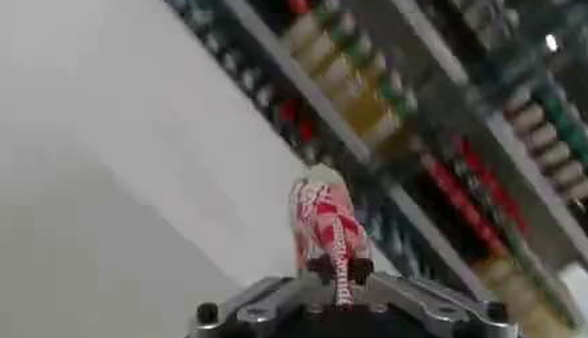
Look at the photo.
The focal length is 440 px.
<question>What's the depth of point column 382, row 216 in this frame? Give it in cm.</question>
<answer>154.5 centimeters.</answer>
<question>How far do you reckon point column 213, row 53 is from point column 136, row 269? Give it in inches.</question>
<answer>42.2 inches.</answer>
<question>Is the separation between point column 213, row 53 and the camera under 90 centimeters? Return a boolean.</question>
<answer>False</answer>
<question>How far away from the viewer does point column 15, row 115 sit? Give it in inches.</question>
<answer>10.4 inches.</answer>
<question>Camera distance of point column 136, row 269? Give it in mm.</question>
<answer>269 millimeters.</answer>
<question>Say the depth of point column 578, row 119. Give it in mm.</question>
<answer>1283 millimeters.</answer>
